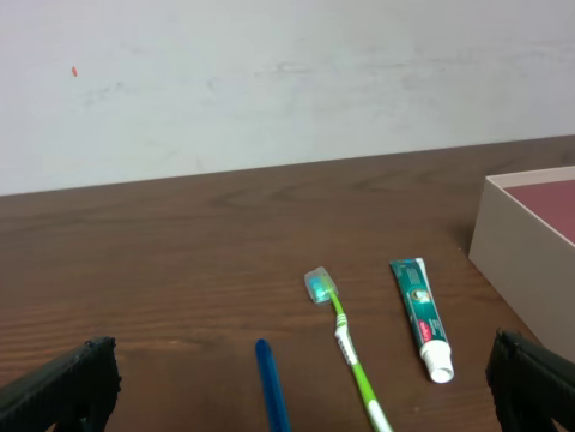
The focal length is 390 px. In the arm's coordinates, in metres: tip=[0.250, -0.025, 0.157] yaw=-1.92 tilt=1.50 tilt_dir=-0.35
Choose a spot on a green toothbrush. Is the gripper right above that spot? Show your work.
Green toothbrush: at (322, 289)
Spot straight below the gripper: below the picture
Offset right in the picture: about 0.020 m
Offset up in the picture: about 0.209 m
Picture right, in the arm's axes = (cos(yaw), sin(yaw)) = (cos(-1.92), sin(-1.92)) = (-0.342, -0.940)
Picture up, in the arm's axes = (-sin(yaw), cos(yaw)) = (0.940, -0.342)
Move = offset right * picture right + offset up * picture up = 0.020 * (-0.342, -0.940) + 0.209 * (0.940, -0.342) = (0.190, -0.090) m
New position = tip + move = (0.250, -0.025) + (0.190, -0.090) = (0.440, -0.115) m
Distance to move = sqrt(0.190^2 + (-0.090)^2) = 0.210 m
Lined up (within 0.02 m)? 0.210 >= 0.02, so no
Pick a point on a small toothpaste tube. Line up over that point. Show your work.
Small toothpaste tube: at (407, 269)
Spot straight below the gripper: below the picture
Offset right in the picture: about 0.100 m
Offset up in the picture: about 0.227 m
Picture right, in the arm's axes = (cos(yaw), sin(yaw)) = (cos(-1.92), sin(-1.92)) = (-0.342, -0.940)
Picture up, in the arm's axes = (-sin(yaw), cos(yaw)) = (0.940, -0.342)
Move = offset right * picture right + offset up * picture up = 0.100 * (-0.342, -0.940) + 0.227 * (0.940, -0.342) = (0.179, -0.172) m
New position = tip + move = (0.250, -0.025) + (0.179, -0.172) = (0.429, -0.197) m
Distance to move = sqrt(0.179^2 + (-0.172)^2) = 0.248 m
Already lined up (within 0.02 m)? 0.248 >= 0.02, so no
